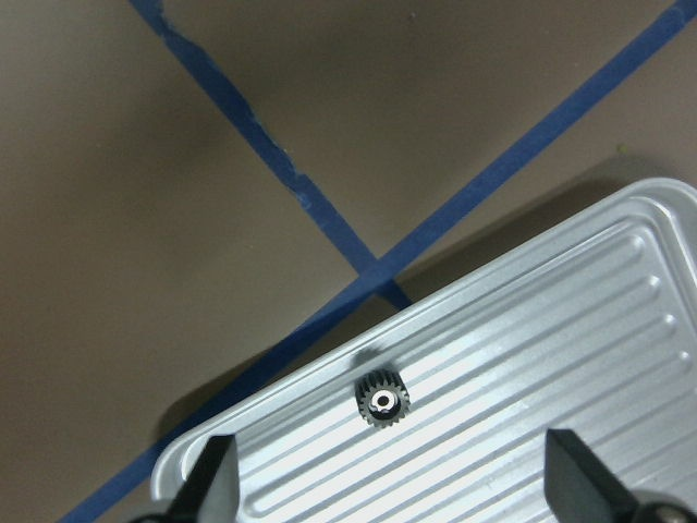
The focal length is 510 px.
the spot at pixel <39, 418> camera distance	21.5 centimeters
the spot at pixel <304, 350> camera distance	21.8 centimeters
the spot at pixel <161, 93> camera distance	19.6 centimeters
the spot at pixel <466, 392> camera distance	22.4 centimeters
